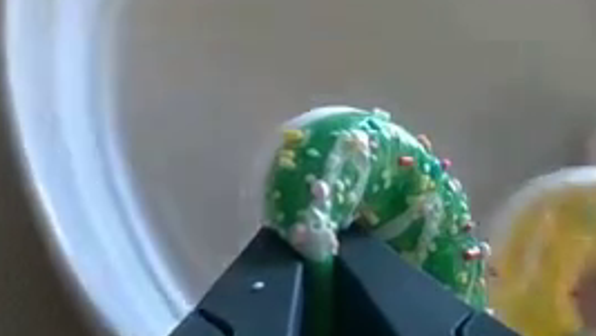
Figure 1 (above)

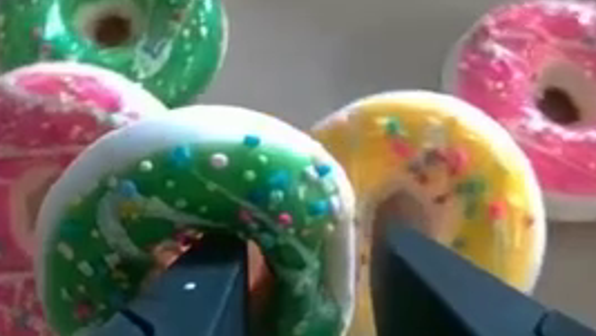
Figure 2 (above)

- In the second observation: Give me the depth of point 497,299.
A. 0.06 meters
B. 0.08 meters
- B
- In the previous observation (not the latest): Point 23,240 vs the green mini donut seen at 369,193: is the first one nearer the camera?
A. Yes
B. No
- B
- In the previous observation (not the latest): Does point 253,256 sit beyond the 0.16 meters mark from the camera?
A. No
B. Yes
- A
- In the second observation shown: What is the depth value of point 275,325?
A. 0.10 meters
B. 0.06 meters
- A
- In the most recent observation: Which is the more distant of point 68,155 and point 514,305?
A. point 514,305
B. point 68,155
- B
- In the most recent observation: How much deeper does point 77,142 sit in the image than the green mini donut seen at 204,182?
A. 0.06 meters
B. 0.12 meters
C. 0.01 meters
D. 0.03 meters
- D
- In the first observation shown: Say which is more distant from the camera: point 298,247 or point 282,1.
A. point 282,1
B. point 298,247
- A
